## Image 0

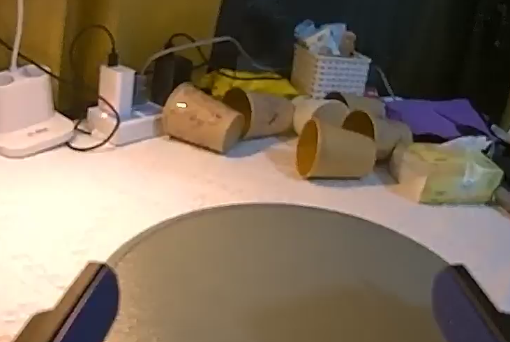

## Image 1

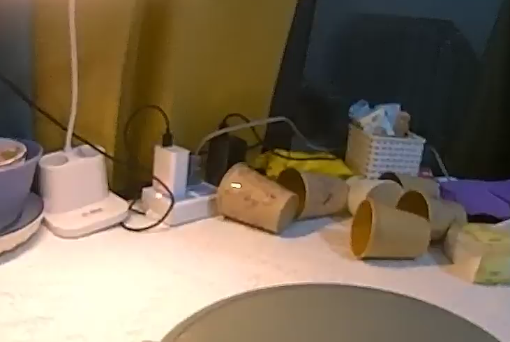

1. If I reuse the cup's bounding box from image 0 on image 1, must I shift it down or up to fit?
down
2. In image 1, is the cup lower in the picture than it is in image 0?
yes
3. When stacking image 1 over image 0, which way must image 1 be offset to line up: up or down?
up
